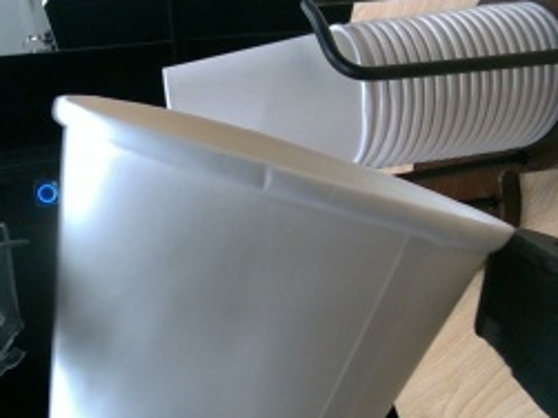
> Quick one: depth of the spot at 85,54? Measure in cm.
122.3 cm.
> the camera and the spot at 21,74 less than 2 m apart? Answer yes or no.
Yes.
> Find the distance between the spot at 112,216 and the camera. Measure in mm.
71 mm.
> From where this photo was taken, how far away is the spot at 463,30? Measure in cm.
24.0 cm.
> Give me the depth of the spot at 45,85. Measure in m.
1.233 m.
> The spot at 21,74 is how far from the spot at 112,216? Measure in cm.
134.4 cm.
